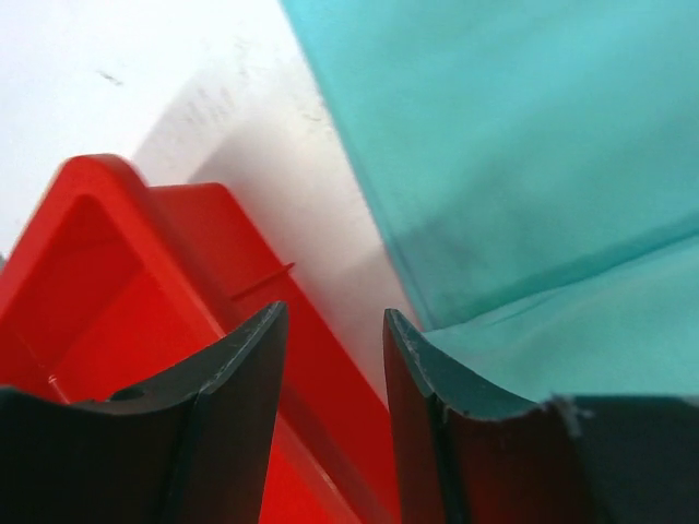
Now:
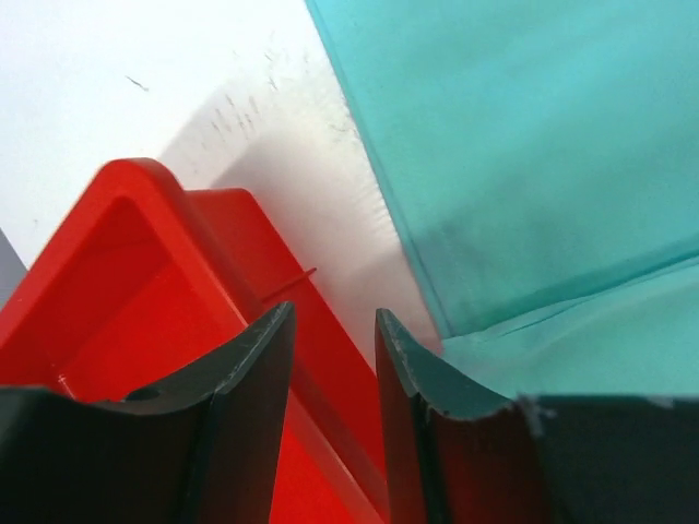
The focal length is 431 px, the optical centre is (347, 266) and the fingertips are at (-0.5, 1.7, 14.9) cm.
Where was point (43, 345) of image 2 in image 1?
[26, 347]
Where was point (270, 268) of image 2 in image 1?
[245, 263]
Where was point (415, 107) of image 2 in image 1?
[389, 93]
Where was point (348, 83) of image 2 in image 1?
[320, 69]
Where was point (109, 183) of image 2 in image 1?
[71, 181]
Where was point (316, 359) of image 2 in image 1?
[294, 356]
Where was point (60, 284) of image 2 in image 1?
[33, 285]
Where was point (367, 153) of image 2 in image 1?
[342, 143]
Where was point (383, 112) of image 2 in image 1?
[357, 99]
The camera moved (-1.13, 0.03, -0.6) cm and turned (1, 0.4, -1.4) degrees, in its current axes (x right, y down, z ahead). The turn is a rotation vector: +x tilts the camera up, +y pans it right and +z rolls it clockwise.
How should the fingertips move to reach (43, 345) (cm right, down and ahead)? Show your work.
In image 1: (26, 347)
Lens distortion: small
Without the rotation = (26, 347) rotated by (-1, -0.4, 1.4) degrees = (18, 347)
Shift in x = 18 − 43 = -25 px
Pixels from centre = 18 − 347 = -329 px
Depth = (focal length × move right − pixels from centre × move ahead) / shift = (431 × (-1.13) − (-329) × (-0.6)) / (-25) = (-487.03 − 197.4) / (-25) = -684.43 / (-25) = 27.4 cm
Right of the camera ≈ -19.6 cm
Down from the camera ≈ 5.1 cm
From the fingertips = (right, down, depth) − fingertips = (-19.6, 5.1, 27.4) − (-0.5, 1.7, 14.9) = (-19.1, 3.4, 12.5) cm
Would the fingertips close on that exact spot? no
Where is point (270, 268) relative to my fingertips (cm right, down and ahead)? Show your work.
In image 1: (245, 263)
Lens distortion: small
Without the rotation = (245, 263) rotated by (-1, -0.4, 1.4) degrees = (242, 268)
Shift in x = 242 − 270 = -28 px
Pixels from centre = 242 − 347 = -105 px
Depth = (focal length × move right − pixels from centre × move ahead) / shift = (431 × (-1.13) − (-105) × (-0.6)) / (-28) = (-487.03 − 63) / (-28) = -550.03 / (-28) = 19.6 cm
Right of the camera = (x − centre x) × depth / focal length = (270 − 347) × 19.6 / 431 = -3.5 cm
Down from the camera = (y − centre y) × depth / focal length = (268 − 266) × 19.6 / 431 = 0.1 cm
From the fingertips = (right, down, depth) − fingertips = (-3.5, 0.1, 19.6) − (-0.5, 1.7, 14.9) = (-3.0, -1.6, 4.7) cm
Would the fingertips close on that exact spot? no
